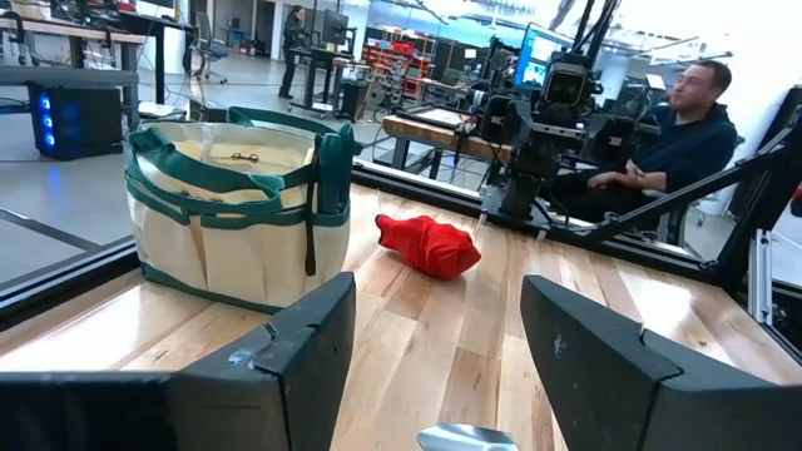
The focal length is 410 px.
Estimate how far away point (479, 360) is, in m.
0.39
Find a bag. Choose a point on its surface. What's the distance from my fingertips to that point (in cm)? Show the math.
Where the fingertips would meet: pixel (441, 299), depth ≈ 11.0 cm
Bag: pixel (238, 186), depth ≈ 30.6 cm
Ahead = object depth - fingertip depth = 30.6 - 11.0 = 19.6 cm
Right of the fingertips ≈ -13.5 cm
Down from the fingertips ≈ -5.1 cm
Total distance = sqrt(ahead^2 + right^2 + down^2) = sqrt(19.6^2 + (-13.5)^2 + (-5.1)^2) = 24.3 cm
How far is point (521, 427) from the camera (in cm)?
31.9
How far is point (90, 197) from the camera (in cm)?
238.0
